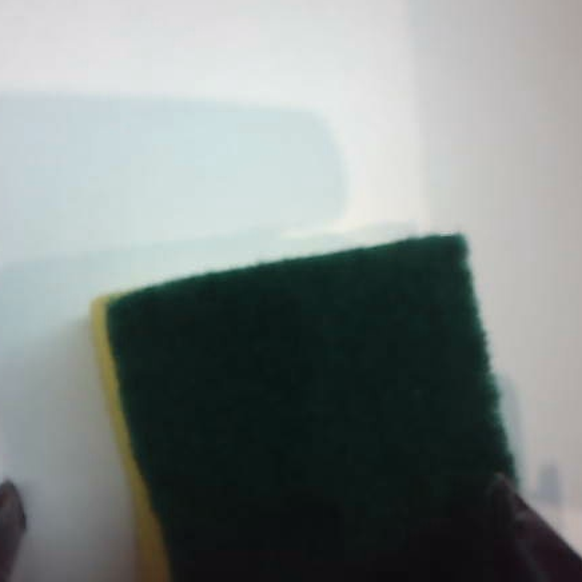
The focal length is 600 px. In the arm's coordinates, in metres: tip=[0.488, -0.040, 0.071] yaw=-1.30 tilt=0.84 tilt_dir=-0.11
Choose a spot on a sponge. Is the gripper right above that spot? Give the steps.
Sponge: pixel (302, 409)
Going straight down, the gripper lands at: (253, 506)
Offset right in the picture ≈ 0.007 m
Offset up in the picture ≈ 0.015 m
Picture right, in the arm's axes = (cos(yaw), sin(yaw)) = (cos(-1.30), sin(-1.30)) = (0.267, -0.964)
Picture up, in the arm's axes = (-sin(yaw), cos(yaw)) = (0.964, 0.267)
Move = offset right × picture right + offset up × picture up = 0.007 × (0.267, -0.964) + 0.015 × (0.964, 0.267) = (0.016, -0.003) m
Target = tip + move = (0.488, -0.040) + (0.016, -0.003) = (0.504, -0.043) m
Distance to move = √(0.016² + (-0.003)²) = 0.016 m
Lined up (within 0.02 m)? 0.016 < 0.02, so yes
